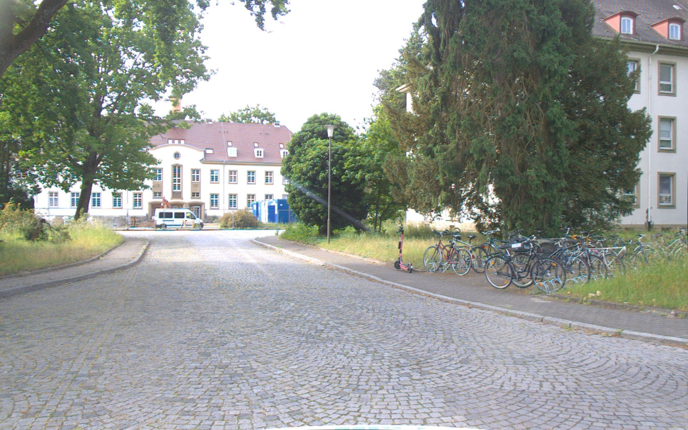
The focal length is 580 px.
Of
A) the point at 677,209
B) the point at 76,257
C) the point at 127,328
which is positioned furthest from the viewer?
the point at 677,209

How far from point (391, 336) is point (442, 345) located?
770mm

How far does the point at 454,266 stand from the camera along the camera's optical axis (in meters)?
15.8

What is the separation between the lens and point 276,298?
10774 millimetres

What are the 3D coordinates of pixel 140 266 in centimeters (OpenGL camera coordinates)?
(-664, -167, -1833)

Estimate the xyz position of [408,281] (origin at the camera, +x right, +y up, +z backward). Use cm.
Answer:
(143, -163, -1414)

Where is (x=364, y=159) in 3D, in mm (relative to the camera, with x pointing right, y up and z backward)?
(734, 2405, -28324)

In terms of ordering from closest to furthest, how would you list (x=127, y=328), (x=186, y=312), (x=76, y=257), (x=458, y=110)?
(x=127, y=328) < (x=186, y=312) < (x=76, y=257) < (x=458, y=110)

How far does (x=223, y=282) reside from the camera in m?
13.5

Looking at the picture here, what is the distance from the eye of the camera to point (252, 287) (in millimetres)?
12377

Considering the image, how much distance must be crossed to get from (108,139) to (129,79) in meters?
4.19

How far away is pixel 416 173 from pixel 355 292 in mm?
11249

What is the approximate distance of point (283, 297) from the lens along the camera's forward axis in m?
10.9

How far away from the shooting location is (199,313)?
9.21 metres

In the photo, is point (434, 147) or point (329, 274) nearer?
point (329, 274)

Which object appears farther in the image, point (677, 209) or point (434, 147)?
point (677, 209)

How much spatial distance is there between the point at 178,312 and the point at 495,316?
509 centimetres

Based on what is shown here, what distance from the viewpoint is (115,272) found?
1696 cm

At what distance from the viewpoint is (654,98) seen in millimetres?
37606

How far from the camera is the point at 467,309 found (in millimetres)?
10066

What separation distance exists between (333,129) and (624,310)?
23.7 metres

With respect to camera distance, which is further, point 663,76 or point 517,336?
point 663,76

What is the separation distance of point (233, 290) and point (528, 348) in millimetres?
6948
